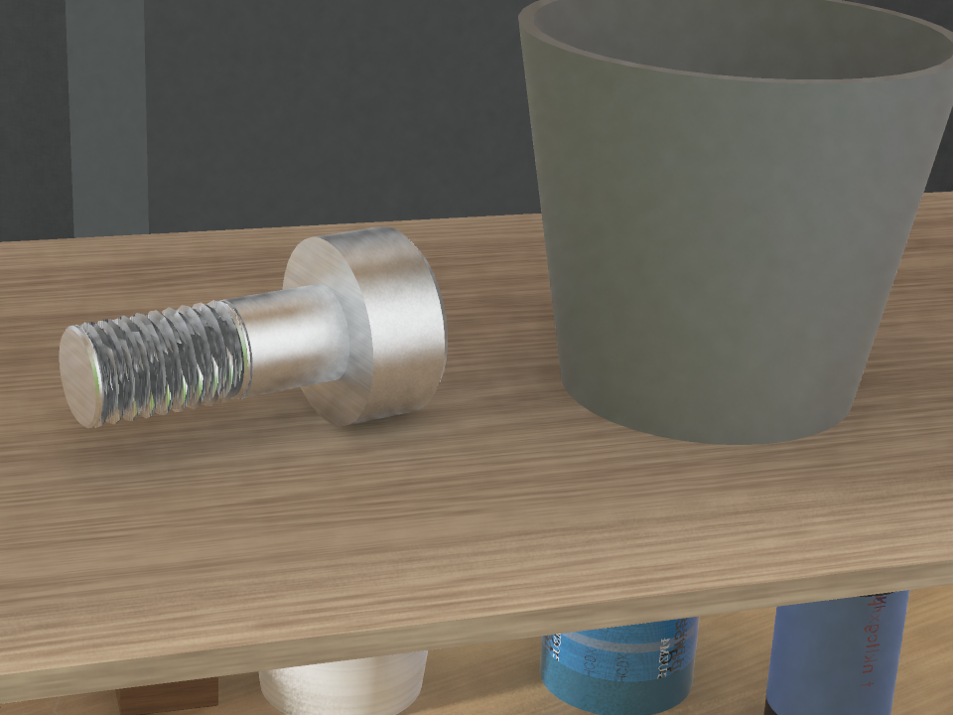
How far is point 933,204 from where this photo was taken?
533 mm

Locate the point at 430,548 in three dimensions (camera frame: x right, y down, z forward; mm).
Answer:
(-8, 34, 324)

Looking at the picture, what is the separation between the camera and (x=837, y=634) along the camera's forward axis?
24.45 inches

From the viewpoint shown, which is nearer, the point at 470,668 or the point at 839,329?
the point at 839,329

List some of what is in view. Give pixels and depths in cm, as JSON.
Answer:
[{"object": "bolt", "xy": [306, 334], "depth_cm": 35.3}]

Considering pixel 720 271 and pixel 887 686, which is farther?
pixel 887 686

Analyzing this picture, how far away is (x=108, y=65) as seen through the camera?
139.1 cm

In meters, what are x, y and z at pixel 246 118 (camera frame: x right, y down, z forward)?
(-0.175, -0.181, 1.402)

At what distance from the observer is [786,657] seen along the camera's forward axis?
2.089 ft

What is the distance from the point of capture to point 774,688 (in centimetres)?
64.6

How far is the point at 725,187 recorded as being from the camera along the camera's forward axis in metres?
0.34

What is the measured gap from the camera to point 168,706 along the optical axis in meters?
0.66

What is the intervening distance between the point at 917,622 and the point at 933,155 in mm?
416

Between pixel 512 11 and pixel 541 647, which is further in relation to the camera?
pixel 512 11

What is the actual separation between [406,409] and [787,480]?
0.08 meters

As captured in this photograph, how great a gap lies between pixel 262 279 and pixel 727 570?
0.552 ft

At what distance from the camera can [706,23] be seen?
411 mm

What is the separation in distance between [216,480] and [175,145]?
3.475ft
